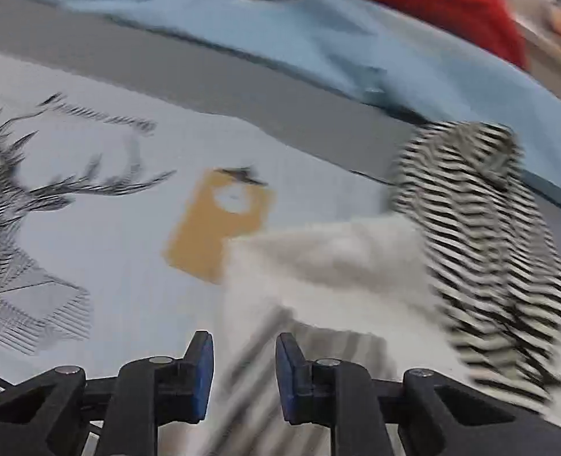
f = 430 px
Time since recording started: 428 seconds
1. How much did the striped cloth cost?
The photo can't tell us what the striped cloth cost.
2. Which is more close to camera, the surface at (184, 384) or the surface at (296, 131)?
The surface at (184, 384)
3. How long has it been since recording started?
428 seconds
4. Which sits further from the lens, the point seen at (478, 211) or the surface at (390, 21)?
The surface at (390, 21)
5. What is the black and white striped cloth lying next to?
It is lying next to a plain white cloth.
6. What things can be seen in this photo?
There are striped, white, light blue and red cloth-like items, a tan tag-like piece, a white surface with a dark antler drawing, and black gripper fingers with blue inner edges.
